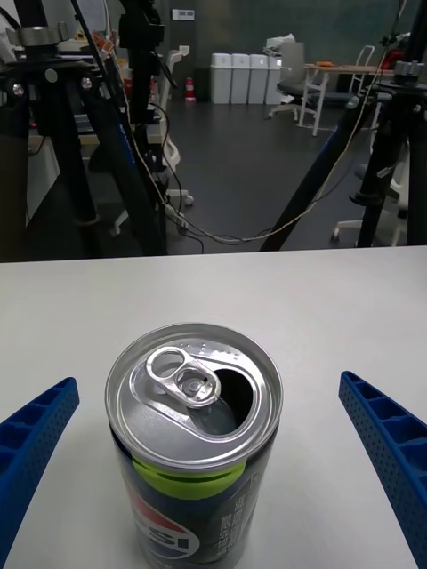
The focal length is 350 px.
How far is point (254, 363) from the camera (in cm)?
11.4
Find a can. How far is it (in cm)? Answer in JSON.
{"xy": [193, 433], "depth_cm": 9.3}
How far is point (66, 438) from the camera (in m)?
0.194
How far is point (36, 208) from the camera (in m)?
2.313
